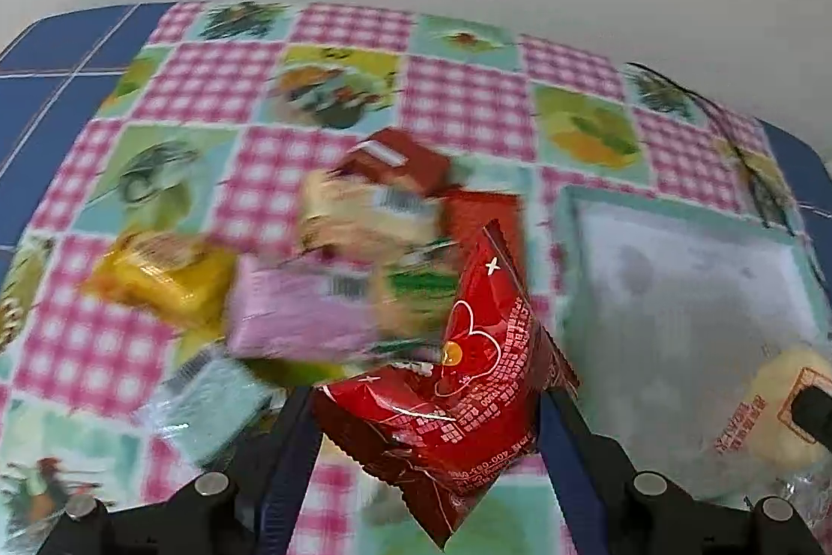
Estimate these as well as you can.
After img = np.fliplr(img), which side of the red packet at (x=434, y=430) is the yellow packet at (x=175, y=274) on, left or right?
right
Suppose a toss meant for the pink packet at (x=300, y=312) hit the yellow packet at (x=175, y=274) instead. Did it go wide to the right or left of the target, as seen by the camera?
left
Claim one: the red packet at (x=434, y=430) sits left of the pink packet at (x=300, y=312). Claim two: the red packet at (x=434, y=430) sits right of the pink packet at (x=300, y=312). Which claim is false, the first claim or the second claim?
the first claim
